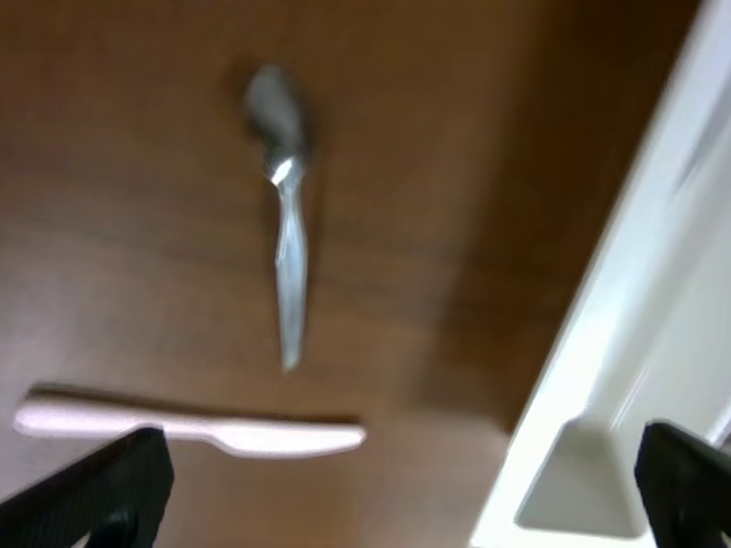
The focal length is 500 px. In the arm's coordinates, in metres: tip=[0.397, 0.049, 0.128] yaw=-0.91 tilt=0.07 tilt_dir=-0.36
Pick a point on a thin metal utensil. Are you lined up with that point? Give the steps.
Thin metal utensil: pixel (276, 116)
Going straight down, the gripper lands at: (387, 225)
Gap right in the image ≈ -0.045 m
Gap up in the image ≈ 0.046 m
Image right, in the arm's axes = (cos(yaw), sin(yaw)) = (cos(-0.91), sin(-0.91)) = (0.614, -0.790)
Image up, in the arm's axes = (-sin(yaw), cos(yaw)) = (0.790, 0.614)
Move = gap right × image right + gap up × image up = -0.045 × (0.614, -0.790) + 0.046 × (0.790, 0.614) = (0.009, 0.064) m
New position = tip + move = (0.397, 0.049) + (0.009, 0.064) = (0.406, 0.113) m
Length of the move = √(0.009² + 0.064²) = 0.065 m
Lined up (within 0.02 m)? 0.065 ≥ 0.02, so no
